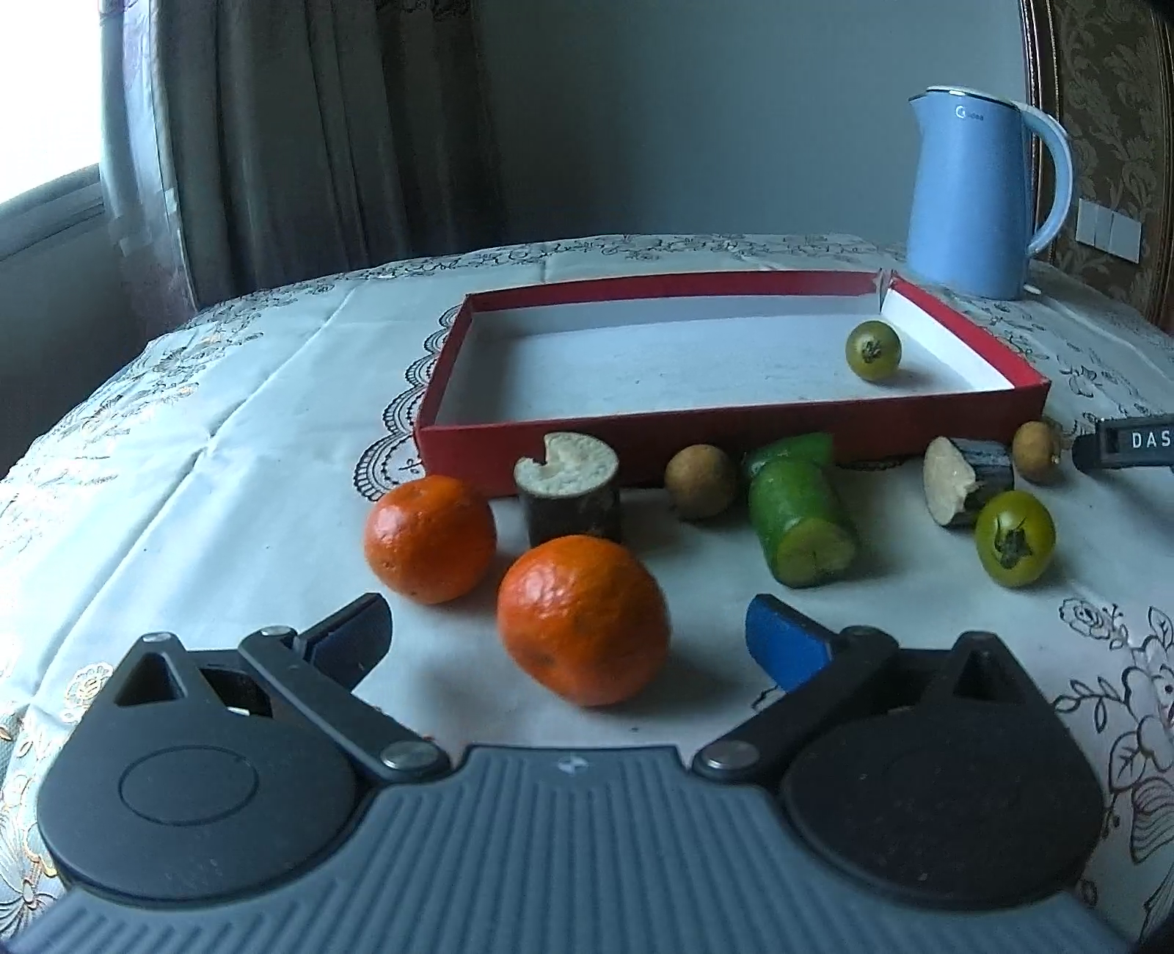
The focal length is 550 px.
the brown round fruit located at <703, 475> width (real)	1.0 inches.
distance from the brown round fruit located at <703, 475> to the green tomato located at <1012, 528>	4.5 inches.
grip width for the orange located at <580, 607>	1.7 inches.
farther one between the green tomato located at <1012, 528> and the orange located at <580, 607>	The green tomato.
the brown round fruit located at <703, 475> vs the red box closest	The brown round fruit.
